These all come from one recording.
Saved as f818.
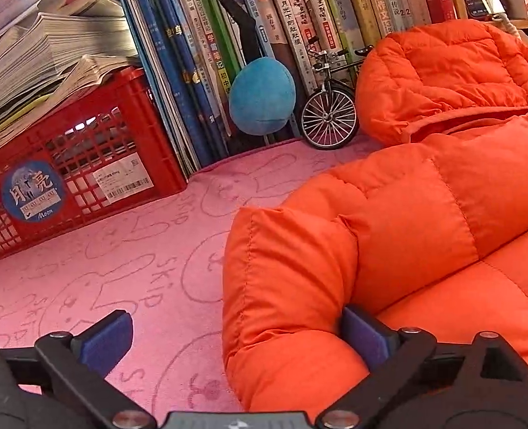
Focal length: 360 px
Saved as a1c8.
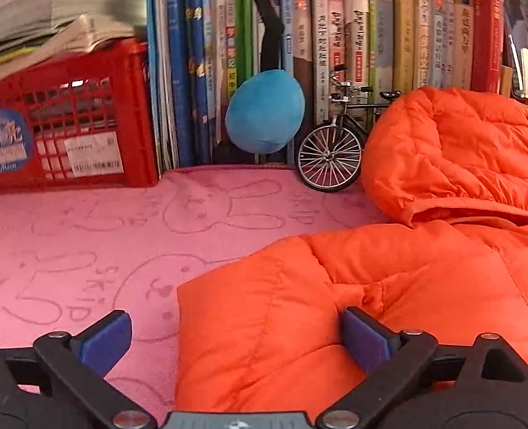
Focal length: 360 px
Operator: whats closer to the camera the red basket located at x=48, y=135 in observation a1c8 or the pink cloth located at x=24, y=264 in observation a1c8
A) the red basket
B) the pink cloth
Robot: B)
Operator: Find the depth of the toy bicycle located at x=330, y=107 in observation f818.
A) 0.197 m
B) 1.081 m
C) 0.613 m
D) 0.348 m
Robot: D)
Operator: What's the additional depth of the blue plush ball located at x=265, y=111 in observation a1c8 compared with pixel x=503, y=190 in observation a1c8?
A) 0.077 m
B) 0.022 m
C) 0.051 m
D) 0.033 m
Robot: A)
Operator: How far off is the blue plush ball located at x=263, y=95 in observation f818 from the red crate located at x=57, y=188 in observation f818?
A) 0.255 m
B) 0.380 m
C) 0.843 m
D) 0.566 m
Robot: A)
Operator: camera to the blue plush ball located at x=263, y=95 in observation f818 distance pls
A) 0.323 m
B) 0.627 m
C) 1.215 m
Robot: A)
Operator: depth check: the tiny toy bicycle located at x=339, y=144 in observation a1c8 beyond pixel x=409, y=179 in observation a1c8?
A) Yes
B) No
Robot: A)
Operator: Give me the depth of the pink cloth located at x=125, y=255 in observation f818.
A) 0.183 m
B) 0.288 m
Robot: B)
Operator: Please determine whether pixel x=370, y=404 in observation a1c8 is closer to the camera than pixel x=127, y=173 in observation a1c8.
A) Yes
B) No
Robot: A)
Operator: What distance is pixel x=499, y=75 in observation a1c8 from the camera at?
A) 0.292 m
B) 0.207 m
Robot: A)
